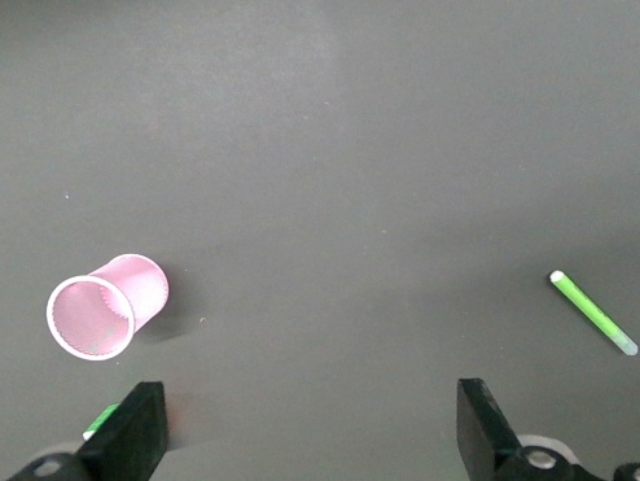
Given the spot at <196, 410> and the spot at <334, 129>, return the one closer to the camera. The spot at <334, 129>.
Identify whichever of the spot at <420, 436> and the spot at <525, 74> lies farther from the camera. The spot at <420, 436>.
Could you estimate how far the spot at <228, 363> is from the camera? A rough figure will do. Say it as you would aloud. Sixty-two centimetres.
